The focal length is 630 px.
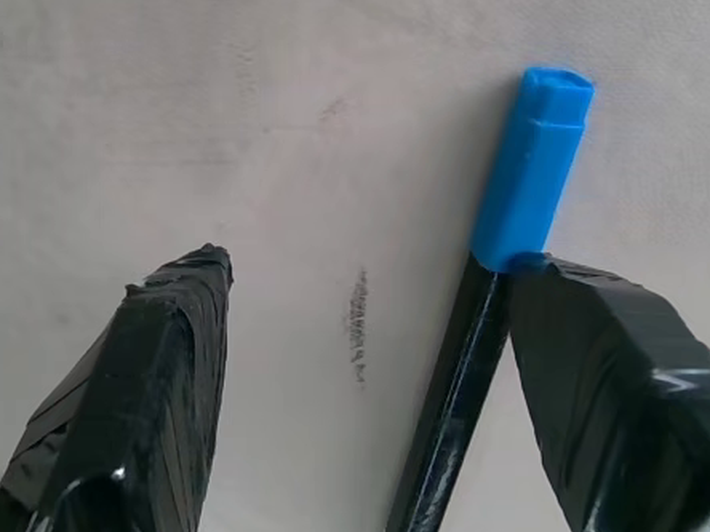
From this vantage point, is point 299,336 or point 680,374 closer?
point 680,374

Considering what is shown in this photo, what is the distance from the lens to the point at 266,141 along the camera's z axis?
10.9 cm

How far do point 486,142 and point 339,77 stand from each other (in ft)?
0.090

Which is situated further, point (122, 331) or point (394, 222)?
point (394, 222)

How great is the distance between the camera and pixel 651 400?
2.58 inches

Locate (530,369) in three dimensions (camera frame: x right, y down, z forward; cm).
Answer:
(2.8, 1.7, 10.7)

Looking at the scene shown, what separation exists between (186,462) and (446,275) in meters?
0.065

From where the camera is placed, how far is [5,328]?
0.436 ft

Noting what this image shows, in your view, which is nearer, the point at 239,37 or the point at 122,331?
the point at 122,331

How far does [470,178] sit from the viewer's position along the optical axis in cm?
11.2

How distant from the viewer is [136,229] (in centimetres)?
11.9

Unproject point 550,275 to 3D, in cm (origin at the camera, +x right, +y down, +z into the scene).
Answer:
(3.0, 0.1, 10.1)

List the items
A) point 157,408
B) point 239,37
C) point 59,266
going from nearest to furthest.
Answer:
point 157,408 < point 239,37 < point 59,266

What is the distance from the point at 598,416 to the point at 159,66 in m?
0.083

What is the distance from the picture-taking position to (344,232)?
119 mm

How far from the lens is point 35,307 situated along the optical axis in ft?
0.425

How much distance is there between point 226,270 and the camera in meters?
0.109

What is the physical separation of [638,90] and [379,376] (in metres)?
0.074

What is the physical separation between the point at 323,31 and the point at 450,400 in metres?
0.077

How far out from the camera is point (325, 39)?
0.325 feet

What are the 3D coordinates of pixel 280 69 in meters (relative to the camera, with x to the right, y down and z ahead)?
(-0.012, -0.033, 0.102)

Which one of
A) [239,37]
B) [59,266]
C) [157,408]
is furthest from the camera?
[59,266]
